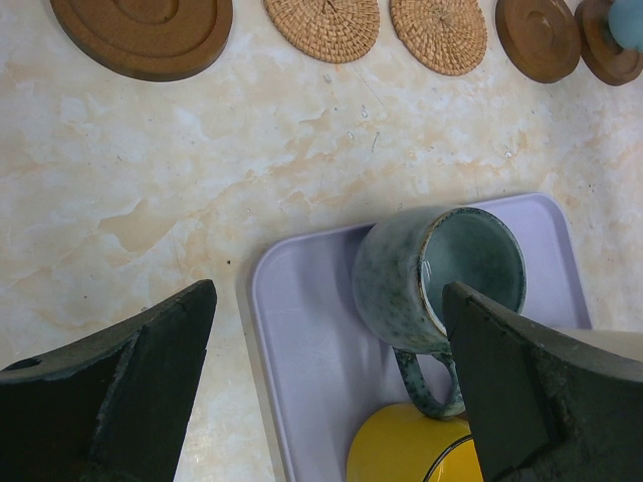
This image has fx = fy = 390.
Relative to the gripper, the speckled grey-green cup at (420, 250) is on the right.
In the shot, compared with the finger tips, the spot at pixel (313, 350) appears lower.
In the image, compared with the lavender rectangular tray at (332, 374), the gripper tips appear higher.
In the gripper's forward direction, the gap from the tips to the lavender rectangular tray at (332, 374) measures 2.3 cm.
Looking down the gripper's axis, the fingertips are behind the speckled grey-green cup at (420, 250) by 4.9 cm.
